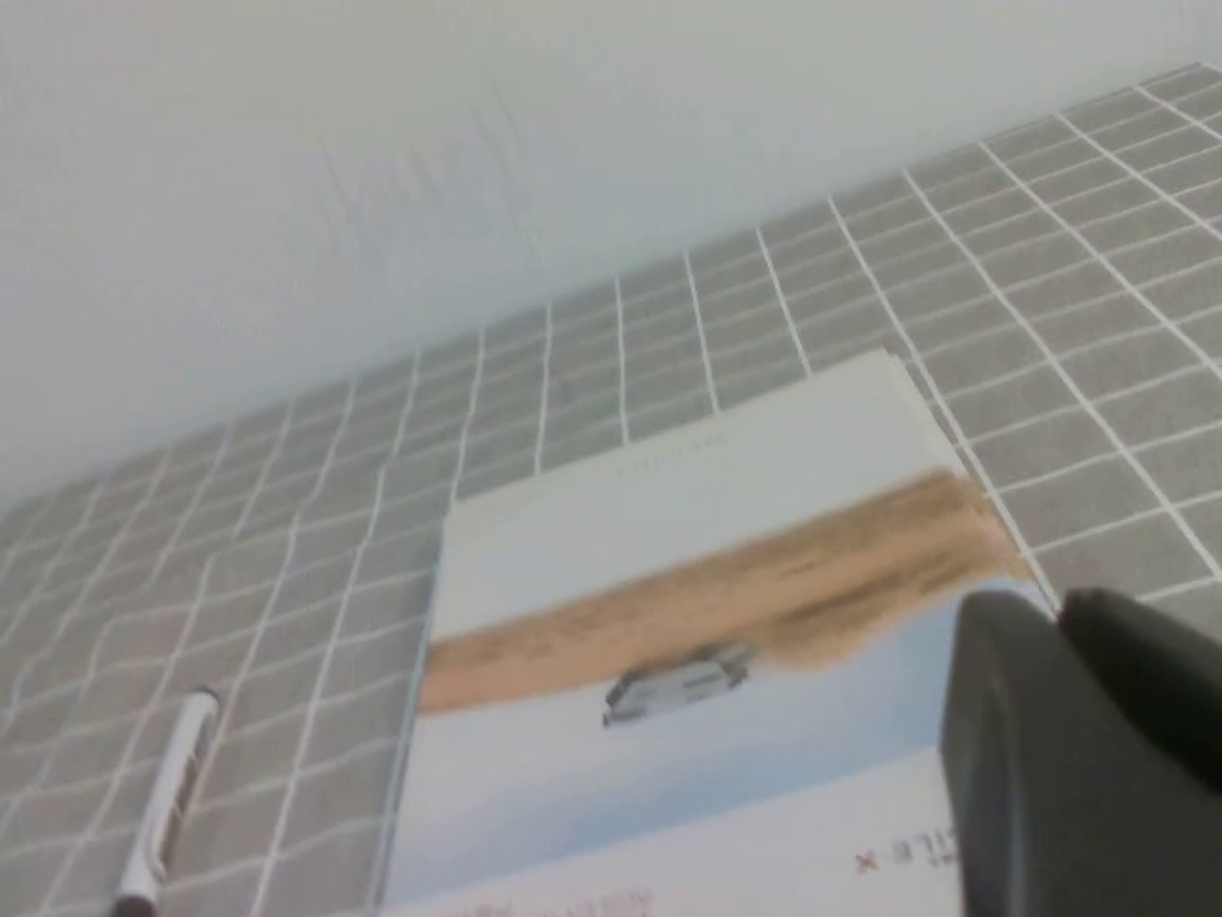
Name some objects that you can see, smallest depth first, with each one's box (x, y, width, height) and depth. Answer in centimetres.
white notebook: [382, 353, 657, 564]; 38.1 cm
white marker: [111, 688, 109, 229]; 42.6 cm

